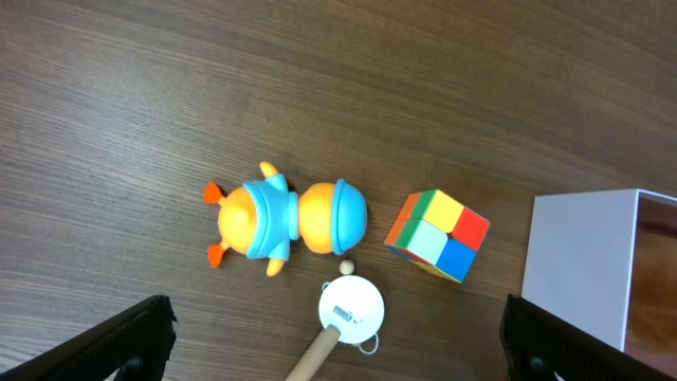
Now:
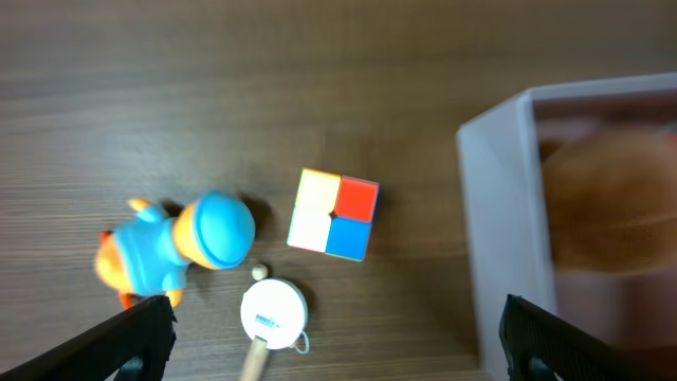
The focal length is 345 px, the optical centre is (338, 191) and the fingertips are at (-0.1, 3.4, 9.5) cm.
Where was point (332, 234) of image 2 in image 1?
[445, 252]
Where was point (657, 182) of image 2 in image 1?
out of view
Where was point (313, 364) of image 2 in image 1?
[364, 367]
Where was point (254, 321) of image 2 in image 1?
[331, 311]
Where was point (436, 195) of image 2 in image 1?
[504, 245]
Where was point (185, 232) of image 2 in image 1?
[317, 209]
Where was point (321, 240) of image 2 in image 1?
[435, 254]
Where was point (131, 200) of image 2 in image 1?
[263, 163]
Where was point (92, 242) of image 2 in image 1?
[194, 189]
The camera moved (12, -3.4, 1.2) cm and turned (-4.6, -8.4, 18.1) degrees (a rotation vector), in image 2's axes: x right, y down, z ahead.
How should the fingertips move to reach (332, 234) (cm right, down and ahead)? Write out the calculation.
In image 1: (445, 252)
Lens distortion: small
With the camera's turn undone = (445, 252) rotated by (4.6, 8.4, -18.1) degrees = (512, 181)
Shift in x = 512 − 332 = 180 px
Pixels from centre = 512 − 338 = 174 px
Depth = (focal length × move right − pixels from centre × move ahead) / shift = (345 × 12 − 174 × 1.2) / 180 = (4140 − 208.8) / 180 = 3931.2 / 180 = 21.8 cm
Right of the camera = (x − centre x) × depth / focal length = (332 − 338) × 21.8 / 345 = -0.4 cm
Down from the camera = (y − centre y) × depth / focal length = (234 − 191) × 21.8 / 345 = 2.7 cm
From the fingertips = (right, down, depth) − fingertips = (-0.4, 2.7, 21.8) − (-0.1, 3.4, 9.5) = (-0.3, -0.7, 12.3) cm
Between the fingers? no
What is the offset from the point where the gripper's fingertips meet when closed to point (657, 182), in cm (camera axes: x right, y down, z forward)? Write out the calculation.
In image 1: out of view, so can't triangulate
Depth by eye ≈ 19.8 cm
Right of the camera ≈ 18.6 cm
Down from the camera ≈ -0.5 cm
From the fingertips = (right, down, depth) − fingertips = (18.6, -0.5, 19.8) − (-0.1, 3.4, 9.5) = (18.7, -3.9, 10.3) cm
Between the fingers? no
